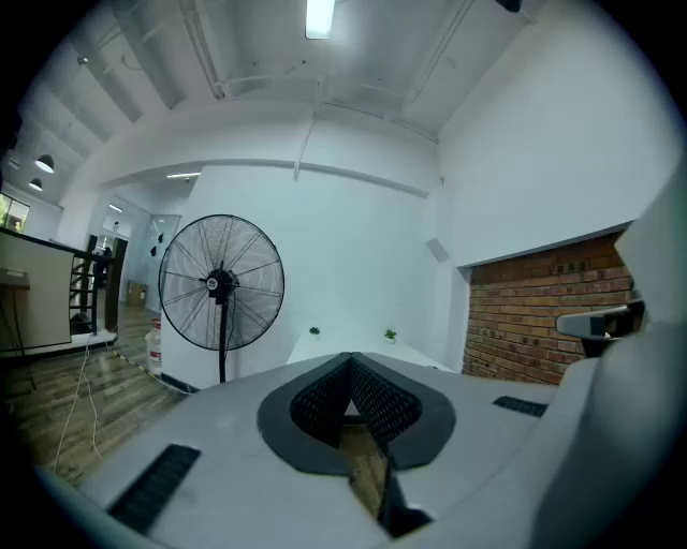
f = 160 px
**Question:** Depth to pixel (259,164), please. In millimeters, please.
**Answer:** about 1131 millimeters

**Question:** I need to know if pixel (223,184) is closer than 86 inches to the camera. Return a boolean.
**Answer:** true

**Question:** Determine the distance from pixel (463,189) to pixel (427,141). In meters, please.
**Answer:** about 0.868 meters

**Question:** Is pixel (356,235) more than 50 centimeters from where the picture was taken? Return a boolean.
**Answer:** true

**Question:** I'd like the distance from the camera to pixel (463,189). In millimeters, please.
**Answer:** about 1108 millimeters

